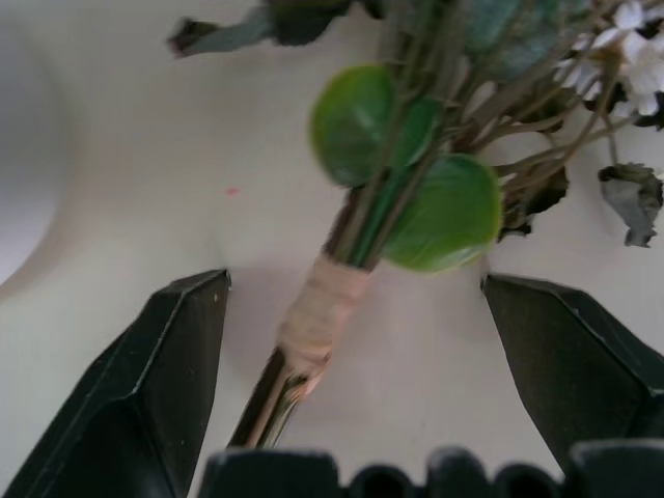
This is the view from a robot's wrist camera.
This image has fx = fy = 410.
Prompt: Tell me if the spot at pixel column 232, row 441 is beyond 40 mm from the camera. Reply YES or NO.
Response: YES

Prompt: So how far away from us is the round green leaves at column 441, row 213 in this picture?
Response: Roughly 8.4 cm

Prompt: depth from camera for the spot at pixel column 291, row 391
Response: Roughly 9.0 cm

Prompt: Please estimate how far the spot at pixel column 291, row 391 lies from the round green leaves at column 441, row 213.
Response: Roughly 5.0 cm

